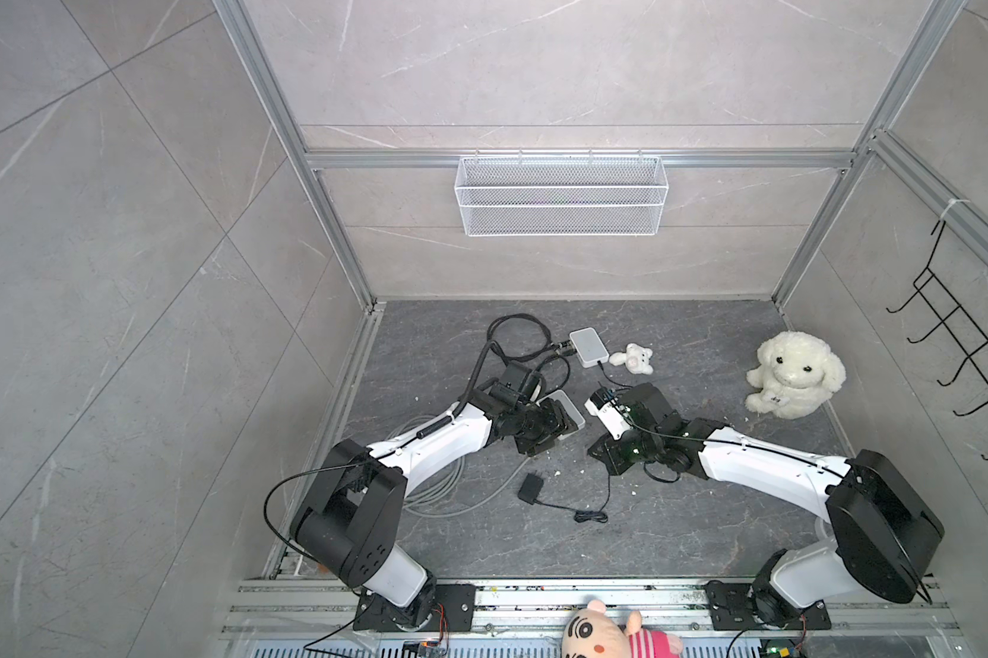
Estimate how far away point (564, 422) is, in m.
0.785
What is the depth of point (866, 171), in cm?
94.5
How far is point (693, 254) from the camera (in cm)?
116.0
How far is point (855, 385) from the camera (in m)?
0.982
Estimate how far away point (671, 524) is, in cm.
84.5
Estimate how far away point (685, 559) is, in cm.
80.5
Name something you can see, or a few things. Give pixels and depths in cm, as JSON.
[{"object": "large coiled black cable", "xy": [504, 318], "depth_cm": 118.7}, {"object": "small white plush toy", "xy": [635, 358], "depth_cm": 105.2}, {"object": "large white plush dog", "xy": [795, 377], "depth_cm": 86.9}, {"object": "pink striped cartoon doll", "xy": [598, 635], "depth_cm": 65.9}, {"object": "white wire mesh basket", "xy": [560, 201], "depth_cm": 96.3}]
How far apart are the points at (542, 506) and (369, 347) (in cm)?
62.5
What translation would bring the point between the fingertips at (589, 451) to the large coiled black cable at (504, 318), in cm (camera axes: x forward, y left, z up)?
33.2, 20.8, 27.6
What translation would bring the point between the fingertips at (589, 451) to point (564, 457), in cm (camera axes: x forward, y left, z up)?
7.7, 4.8, -3.3
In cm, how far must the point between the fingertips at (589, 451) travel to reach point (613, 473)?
10.5
